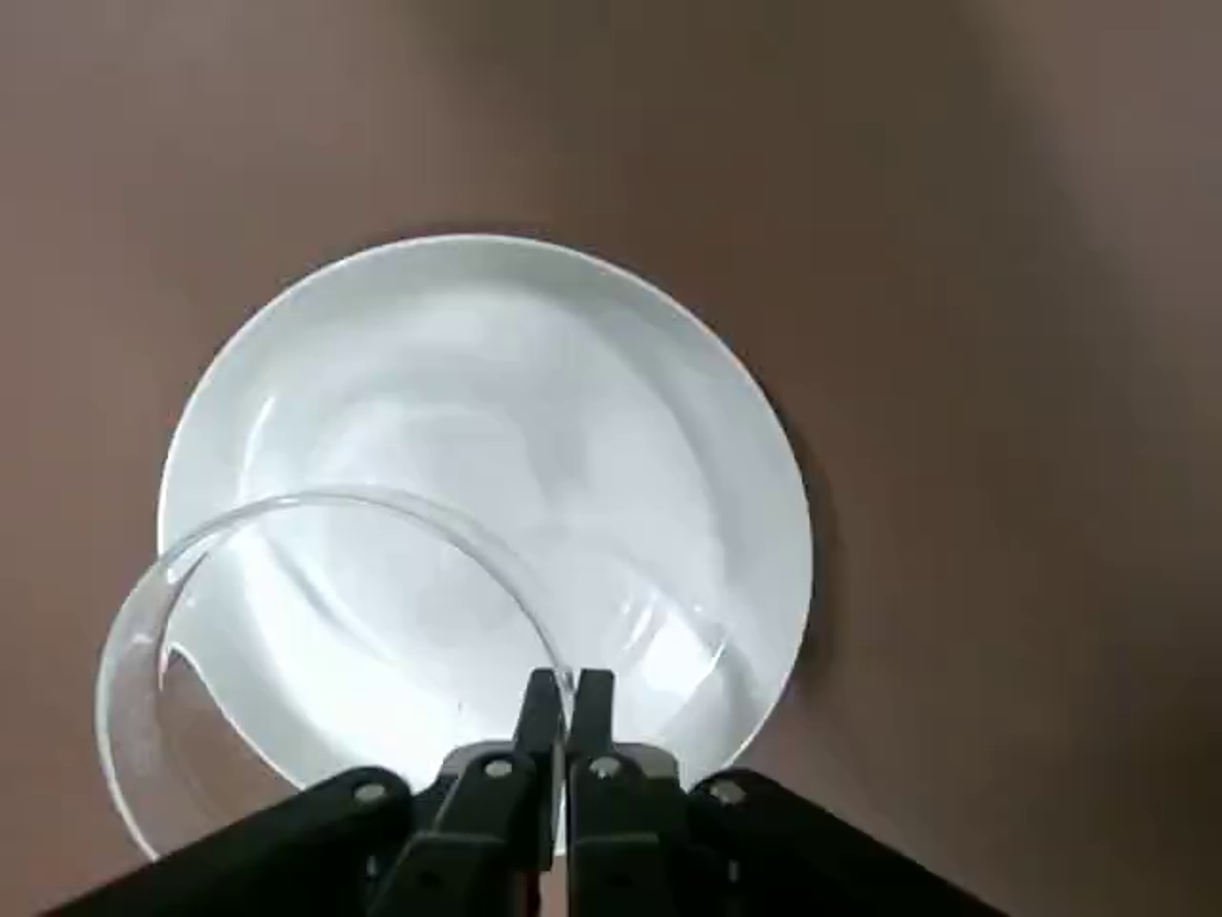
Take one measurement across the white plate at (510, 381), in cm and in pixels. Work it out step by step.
Real size ≈ 17.4 cm
Edges: (234, 338), (810, 595)
Size in the image = √((810 - 234)² + (595 - 338)²) = 631 px
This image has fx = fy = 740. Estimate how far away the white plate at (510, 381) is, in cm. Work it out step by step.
Distance from the camera = focal length × real size / size in the image = 740 × 17.4 / 631 = 20.4 cm
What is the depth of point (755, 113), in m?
0.20
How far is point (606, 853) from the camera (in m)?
0.08
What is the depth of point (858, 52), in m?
0.20
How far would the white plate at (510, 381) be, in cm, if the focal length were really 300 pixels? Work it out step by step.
Distance from the camera = focal length × real size / size in the image = 300 × 17.4 / 631 = 8.3 cm
